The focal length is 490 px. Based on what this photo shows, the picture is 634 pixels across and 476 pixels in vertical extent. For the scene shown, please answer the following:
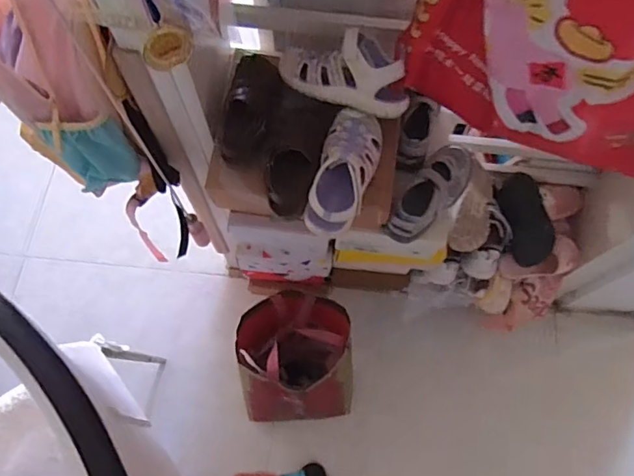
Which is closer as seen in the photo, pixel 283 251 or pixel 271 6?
pixel 271 6

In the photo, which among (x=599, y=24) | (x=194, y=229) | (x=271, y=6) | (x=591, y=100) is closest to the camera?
(x=599, y=24)

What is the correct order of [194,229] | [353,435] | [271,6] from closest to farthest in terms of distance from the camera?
[271,6] → [194,229] → [353,435]

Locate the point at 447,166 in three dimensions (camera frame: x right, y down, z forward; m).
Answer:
(0.235, -0.127, 0.872)

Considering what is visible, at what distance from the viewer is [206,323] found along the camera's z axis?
1.42 metres

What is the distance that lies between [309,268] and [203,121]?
44.0cm

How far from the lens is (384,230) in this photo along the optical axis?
85.7 centimetres

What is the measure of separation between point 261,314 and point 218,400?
417 mm

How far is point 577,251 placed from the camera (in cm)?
118.9

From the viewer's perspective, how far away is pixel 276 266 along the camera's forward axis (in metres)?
1.11

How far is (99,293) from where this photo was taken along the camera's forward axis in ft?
4.72

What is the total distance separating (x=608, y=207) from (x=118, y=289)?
1.32 m

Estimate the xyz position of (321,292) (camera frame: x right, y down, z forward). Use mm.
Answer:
(12, 140, 1228)

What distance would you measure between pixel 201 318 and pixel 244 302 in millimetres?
142

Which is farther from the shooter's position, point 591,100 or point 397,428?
point 397,428

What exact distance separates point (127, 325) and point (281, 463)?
1.958 ft

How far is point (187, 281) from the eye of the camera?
1439mm

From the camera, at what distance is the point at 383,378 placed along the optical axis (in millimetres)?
1378

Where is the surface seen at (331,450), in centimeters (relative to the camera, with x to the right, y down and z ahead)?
(4.0, 59.3, 133.3)

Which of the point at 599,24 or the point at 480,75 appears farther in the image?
the point at 480,75

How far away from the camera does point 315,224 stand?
721mm

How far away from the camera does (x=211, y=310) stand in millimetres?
1429

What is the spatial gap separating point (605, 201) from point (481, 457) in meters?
0.77
